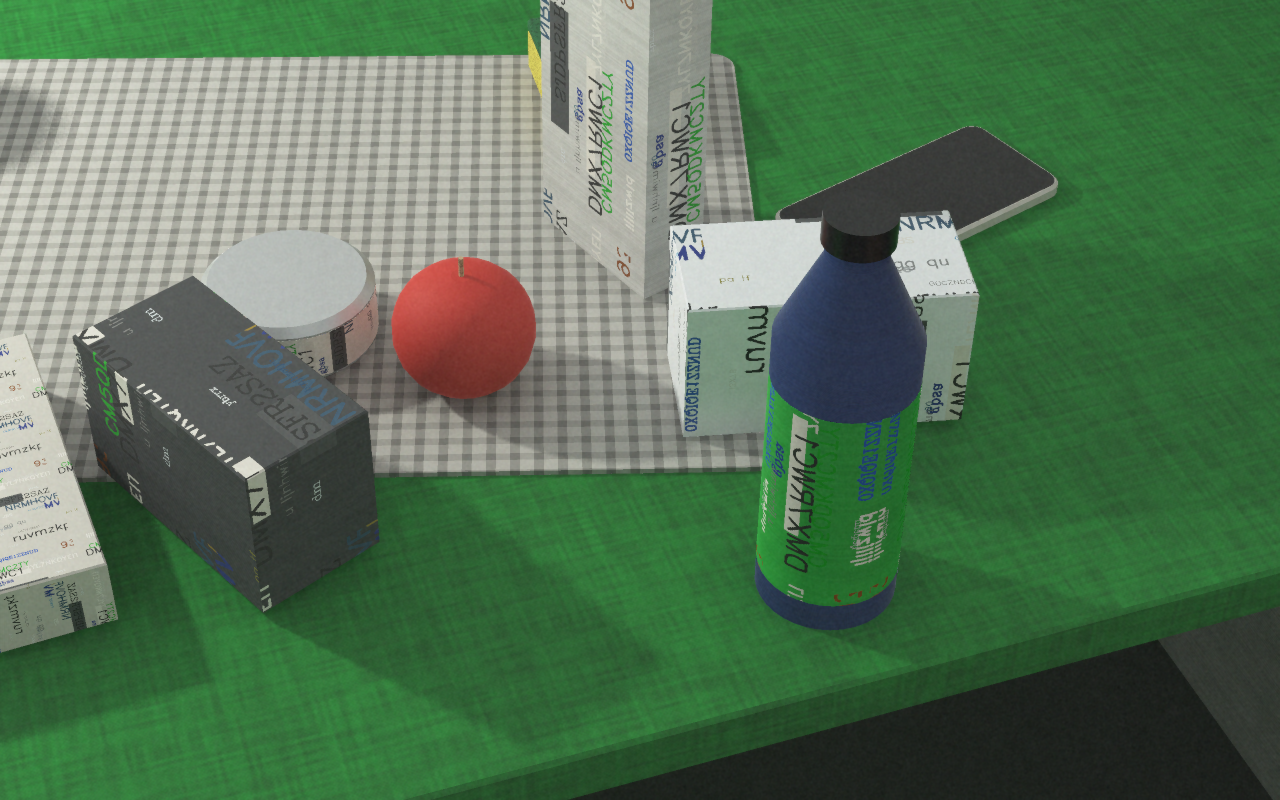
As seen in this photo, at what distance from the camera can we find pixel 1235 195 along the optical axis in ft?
3.926

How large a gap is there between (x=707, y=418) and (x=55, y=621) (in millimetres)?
308

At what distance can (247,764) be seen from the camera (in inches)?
35.04

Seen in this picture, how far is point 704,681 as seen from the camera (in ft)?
3.042

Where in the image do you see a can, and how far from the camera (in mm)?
(302, 294), 1059 mm

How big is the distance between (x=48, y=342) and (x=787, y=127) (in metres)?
0.424

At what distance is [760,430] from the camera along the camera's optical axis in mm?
1040

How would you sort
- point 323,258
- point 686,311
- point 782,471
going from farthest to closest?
point 323,258, point 686,311, point 782,471

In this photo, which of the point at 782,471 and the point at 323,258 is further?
the point at 323,258

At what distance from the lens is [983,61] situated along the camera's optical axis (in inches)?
50.97

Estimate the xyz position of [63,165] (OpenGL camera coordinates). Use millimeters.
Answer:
(-313, 127, -1197)

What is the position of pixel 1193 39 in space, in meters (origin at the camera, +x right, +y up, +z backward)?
(0.330, 0.215, -1.316)

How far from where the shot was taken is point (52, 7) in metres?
1.324

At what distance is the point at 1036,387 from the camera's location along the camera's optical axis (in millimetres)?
1074

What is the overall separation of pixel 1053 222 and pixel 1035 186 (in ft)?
0.079

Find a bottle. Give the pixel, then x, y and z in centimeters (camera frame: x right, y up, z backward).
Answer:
[840, 424], at (7.9, -1.0, -87.2)

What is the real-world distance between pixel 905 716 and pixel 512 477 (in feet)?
2.550

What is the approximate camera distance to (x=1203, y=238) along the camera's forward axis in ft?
3.829

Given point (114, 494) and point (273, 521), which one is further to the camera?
point (114, 494)
